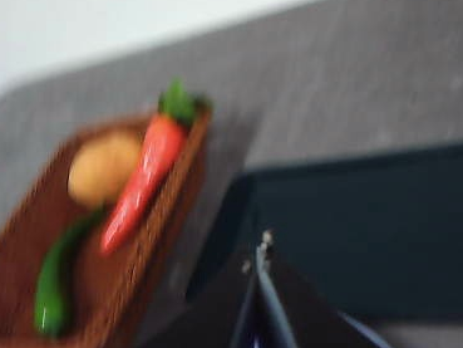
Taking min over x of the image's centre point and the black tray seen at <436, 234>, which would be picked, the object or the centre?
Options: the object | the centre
the centre
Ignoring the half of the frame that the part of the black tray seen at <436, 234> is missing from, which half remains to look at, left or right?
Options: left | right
right
